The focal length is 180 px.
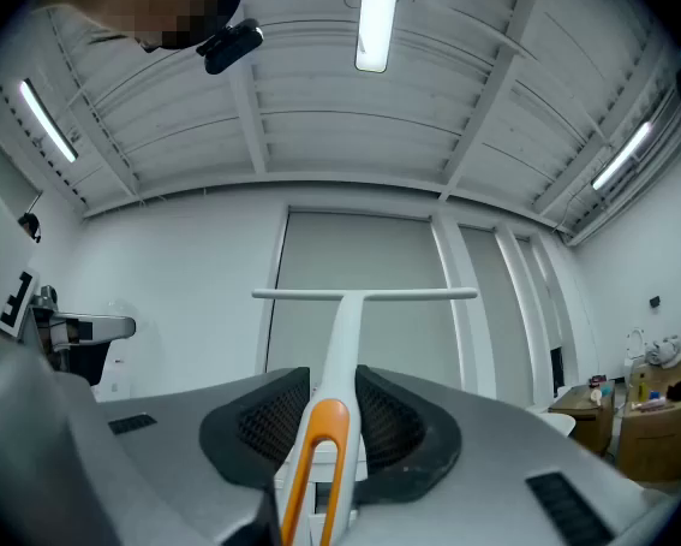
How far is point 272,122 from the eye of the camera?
122.9cm

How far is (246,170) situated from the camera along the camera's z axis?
1519 mm

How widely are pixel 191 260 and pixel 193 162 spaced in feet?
3.59

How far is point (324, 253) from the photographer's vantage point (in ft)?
5.13

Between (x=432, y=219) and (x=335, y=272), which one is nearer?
(x=335, y=272)

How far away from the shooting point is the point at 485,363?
3.562ft

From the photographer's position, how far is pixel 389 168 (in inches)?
65.30

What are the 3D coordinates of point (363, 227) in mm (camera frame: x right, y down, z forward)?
(222, -437, 1727)

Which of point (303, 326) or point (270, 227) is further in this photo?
point (270, 227)

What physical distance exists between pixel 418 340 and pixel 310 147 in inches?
74.81

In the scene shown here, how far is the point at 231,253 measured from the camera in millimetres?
1316

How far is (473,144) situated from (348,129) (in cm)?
109.3

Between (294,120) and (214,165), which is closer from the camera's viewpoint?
(294,120)

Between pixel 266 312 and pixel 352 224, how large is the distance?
112.3 cm

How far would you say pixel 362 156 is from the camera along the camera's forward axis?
1568mm

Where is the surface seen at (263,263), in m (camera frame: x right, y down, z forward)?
(-0.577, -0.069, 1.294)

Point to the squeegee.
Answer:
(344, 326)

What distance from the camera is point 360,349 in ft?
4.04
